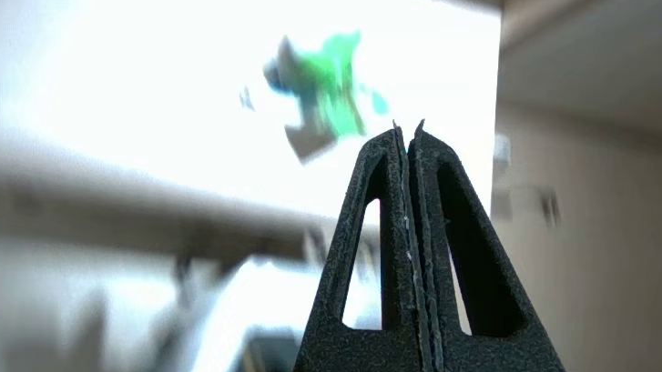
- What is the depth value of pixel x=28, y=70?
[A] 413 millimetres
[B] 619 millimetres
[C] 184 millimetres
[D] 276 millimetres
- [A]
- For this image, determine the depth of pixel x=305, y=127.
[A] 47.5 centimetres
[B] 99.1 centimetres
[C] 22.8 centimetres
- [A]
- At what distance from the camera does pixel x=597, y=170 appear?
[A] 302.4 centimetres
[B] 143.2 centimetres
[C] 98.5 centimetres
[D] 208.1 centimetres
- [B]
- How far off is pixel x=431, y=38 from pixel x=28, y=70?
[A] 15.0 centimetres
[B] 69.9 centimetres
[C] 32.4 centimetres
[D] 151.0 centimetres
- [C]
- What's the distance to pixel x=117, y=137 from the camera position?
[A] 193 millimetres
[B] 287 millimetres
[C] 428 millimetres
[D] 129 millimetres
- [C]
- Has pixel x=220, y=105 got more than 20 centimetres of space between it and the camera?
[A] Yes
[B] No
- [A]
